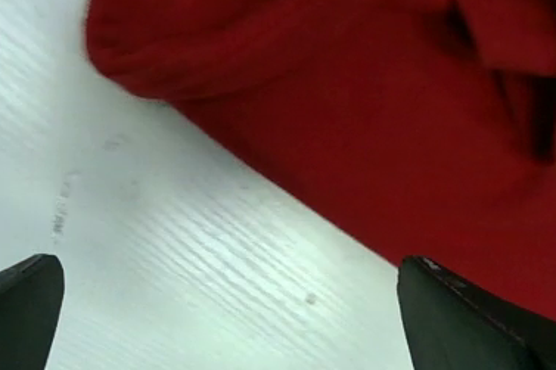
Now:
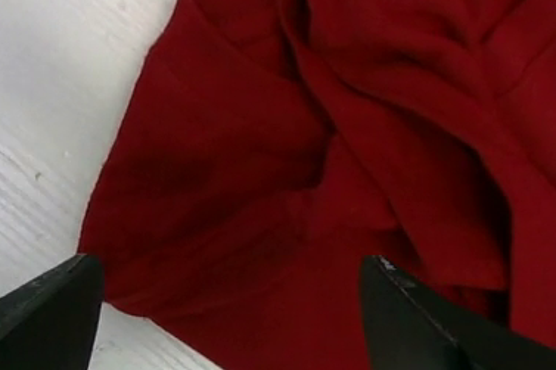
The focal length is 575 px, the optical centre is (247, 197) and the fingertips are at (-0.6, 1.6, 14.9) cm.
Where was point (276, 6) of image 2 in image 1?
out of view
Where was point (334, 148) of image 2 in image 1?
out of view
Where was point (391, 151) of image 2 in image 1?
out of view
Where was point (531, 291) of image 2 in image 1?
out of view
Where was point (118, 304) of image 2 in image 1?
[130, 87]
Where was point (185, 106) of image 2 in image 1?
out of view
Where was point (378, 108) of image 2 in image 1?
out of view
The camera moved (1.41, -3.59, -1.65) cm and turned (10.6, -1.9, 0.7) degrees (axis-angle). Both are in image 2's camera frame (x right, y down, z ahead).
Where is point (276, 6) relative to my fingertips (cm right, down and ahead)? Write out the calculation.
Same point in image 1: out of view, so can't triangulate
Depth by eye: about 18.5 cm
Right of the camera = (x - centre x) * depth / focal length = (276 - 247) * 18.5 / 575 = 0.9 cm
Down from the camera = (y - centre y) * depth / focal length = (6 - 197) * 18.5 / 575 = -6.1 cm
From the fingertips = (right, down, depth) - fingertips = (0.9, -6.1, 18.5) - (-0.6, 1.6, 14.9) = (1.5, -7.7, 3.6) cm
Between the fingers? no
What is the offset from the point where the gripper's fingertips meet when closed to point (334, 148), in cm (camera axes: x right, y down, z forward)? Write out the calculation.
Same point in image 1: out of view, so can't triangulate
Depth by eye: about 19.0 cm
Right of the camera = (x - centre x) * depth / focal length = (334 - 247) * 19.0 / 575 = 2.9 cm
Down from the camera = (y - centre y) * depth / focal length = (148 - 197) * 19.0 / 575 = -1.6 cm
From the fingertips = (right, down, depth) - fingertips = (2.9, -1.6, 19.0) - (-0.6, 1.6, 14.9) = (3.5, -3.2, 4.1) cm
Between the fingers? no
